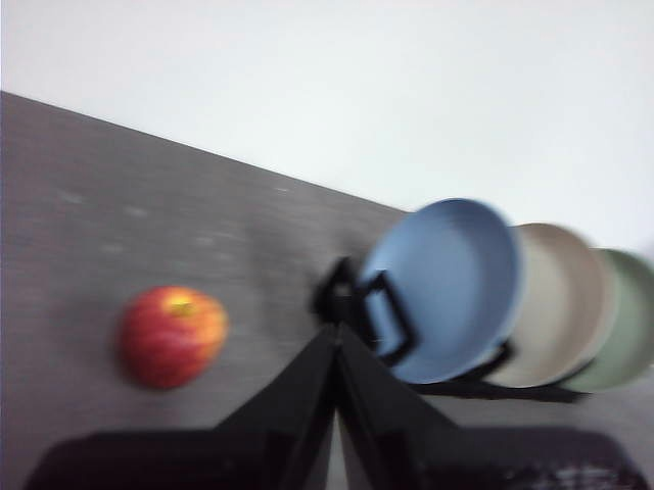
[request] gripper needs to line up with the blue plate at column 446, row 286 — move left or right?
[reply] right
[request] which way from the gripper is the apple in the image, left or right?
[reply] left
